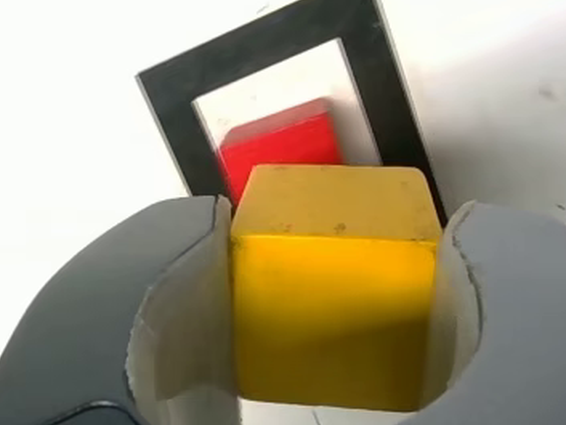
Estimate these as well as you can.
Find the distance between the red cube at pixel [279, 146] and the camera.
22.2 centimetres

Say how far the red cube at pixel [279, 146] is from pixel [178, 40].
6.6 centimetres

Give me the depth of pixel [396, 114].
25.6 centimetres

